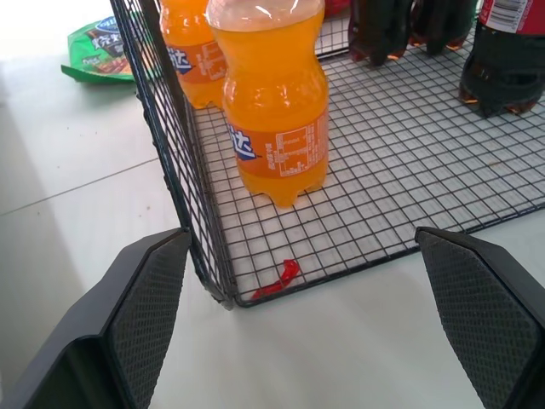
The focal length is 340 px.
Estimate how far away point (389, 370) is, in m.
0.156
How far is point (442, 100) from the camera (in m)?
0.298
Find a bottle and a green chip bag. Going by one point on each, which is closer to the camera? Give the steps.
Bottle: at (275, 89), depth ≈ 17.4 cm
Green chip bag: at (95, 46), depth ≈ 41.3 cm
Comparison: 17.4 < 41.3
Answer: bottle
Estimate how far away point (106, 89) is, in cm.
37.4
